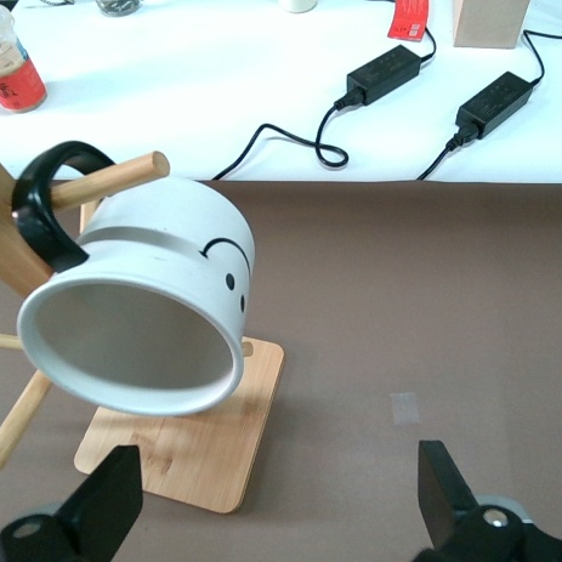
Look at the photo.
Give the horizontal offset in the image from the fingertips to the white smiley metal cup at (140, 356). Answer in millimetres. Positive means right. -79
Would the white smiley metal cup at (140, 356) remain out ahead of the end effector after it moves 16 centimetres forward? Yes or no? No.
